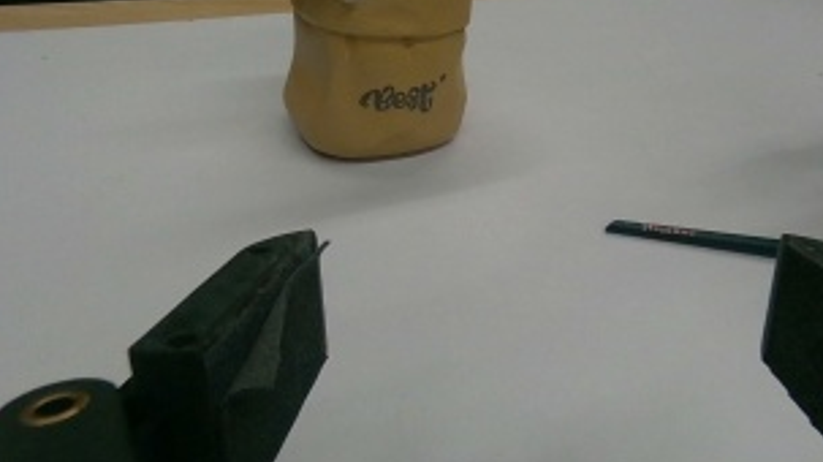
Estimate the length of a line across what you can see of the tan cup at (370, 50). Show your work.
Physical size ≈ 7.0 cm
Endpoints: (293, 47), (459, 54)
Size in the image = √((459 - 293)² + (54 - 47)²) = 166 px
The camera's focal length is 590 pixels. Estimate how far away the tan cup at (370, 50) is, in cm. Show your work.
Depth = focal length · physical size / size in the image = 590 · 7.0 / 166 = 24.9 cm
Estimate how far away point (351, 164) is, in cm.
26.9
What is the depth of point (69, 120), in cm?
26.8
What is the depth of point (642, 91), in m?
0.372
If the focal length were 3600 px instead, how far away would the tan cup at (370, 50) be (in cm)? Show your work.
Depth = focal length · physical size / size in the image = 3600 · 7.0 / 166 = 151.8 cm
